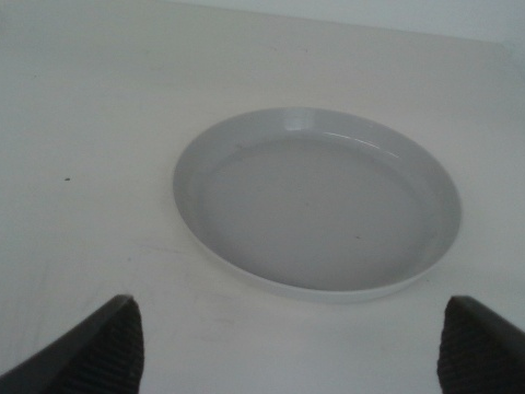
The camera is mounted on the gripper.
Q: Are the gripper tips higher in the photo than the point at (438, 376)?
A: Yes
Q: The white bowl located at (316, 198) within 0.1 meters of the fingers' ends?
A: No
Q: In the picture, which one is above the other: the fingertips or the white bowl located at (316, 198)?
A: The white bowl located at (316, 198)
